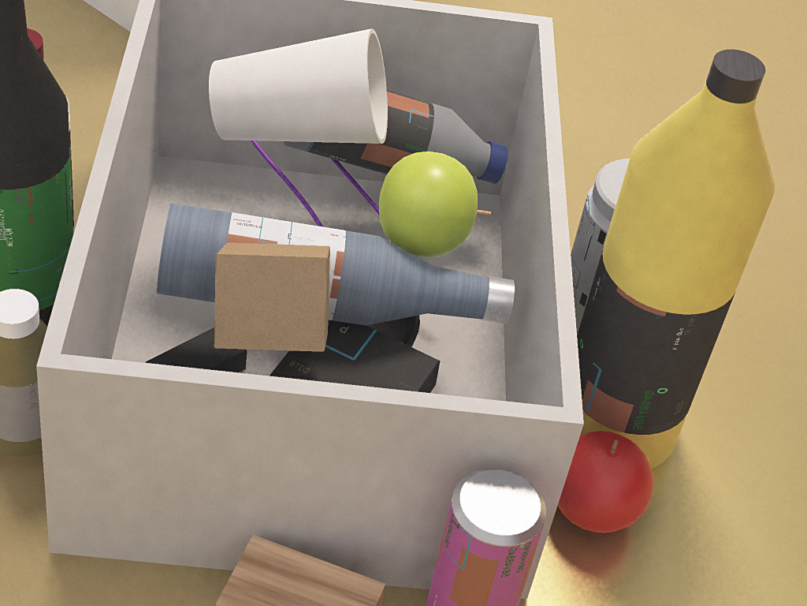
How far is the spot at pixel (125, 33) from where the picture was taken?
about 131.2cm
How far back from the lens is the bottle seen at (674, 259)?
about 88.6cm
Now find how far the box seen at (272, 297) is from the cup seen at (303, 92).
about 16.6cm
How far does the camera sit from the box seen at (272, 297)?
about 88.9cm
